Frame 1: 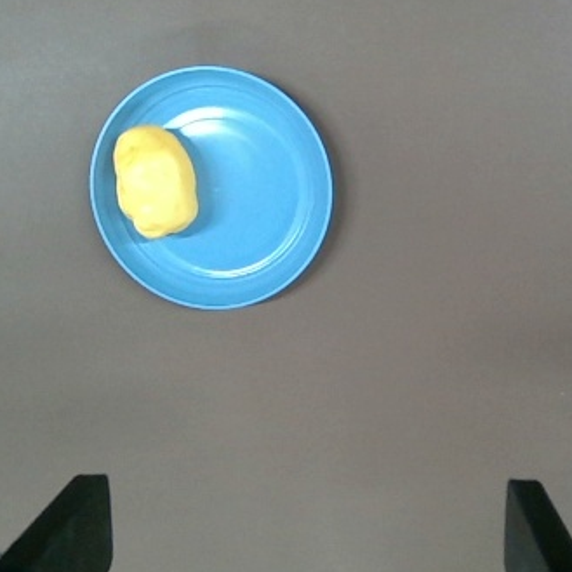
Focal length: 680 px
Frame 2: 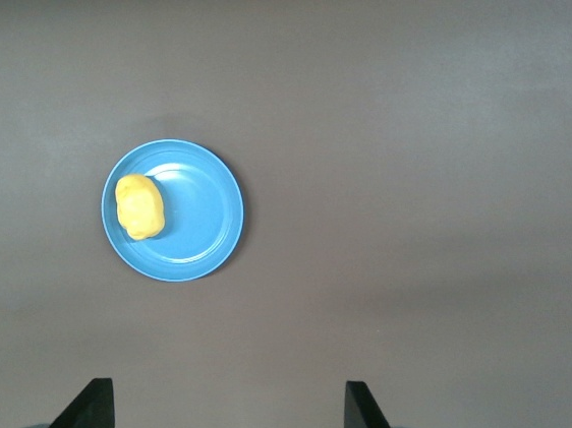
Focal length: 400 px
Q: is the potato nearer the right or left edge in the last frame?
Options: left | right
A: left
